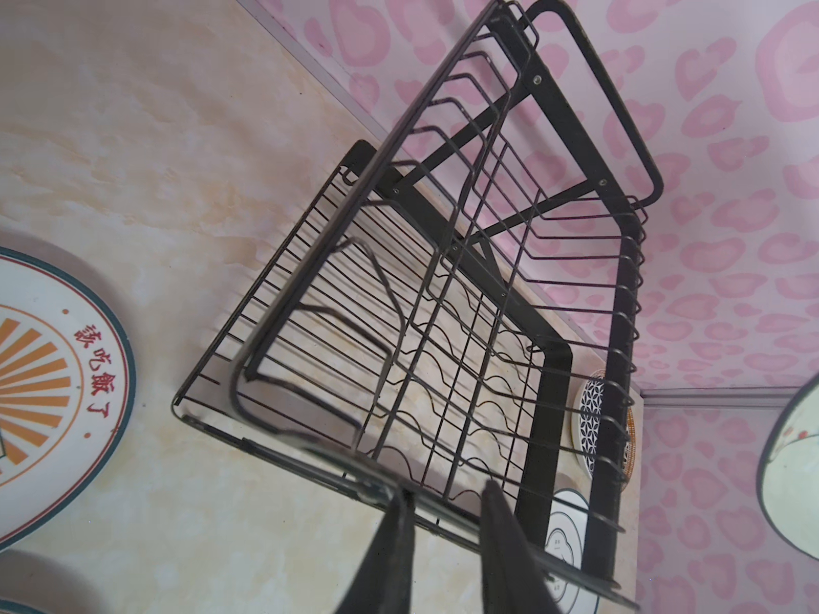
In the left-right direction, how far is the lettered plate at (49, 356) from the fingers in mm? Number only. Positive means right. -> -266
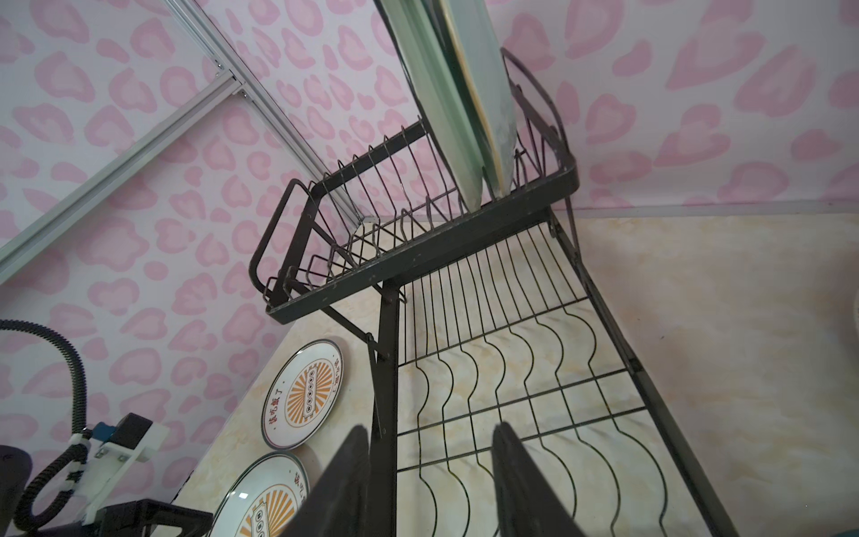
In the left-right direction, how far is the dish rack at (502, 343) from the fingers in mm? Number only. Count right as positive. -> 102
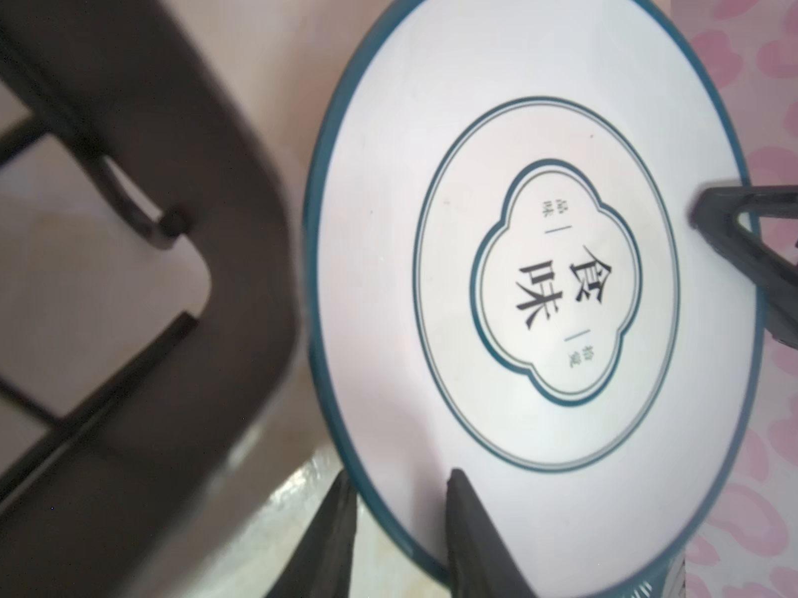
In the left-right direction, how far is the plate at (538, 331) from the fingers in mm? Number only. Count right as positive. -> 52
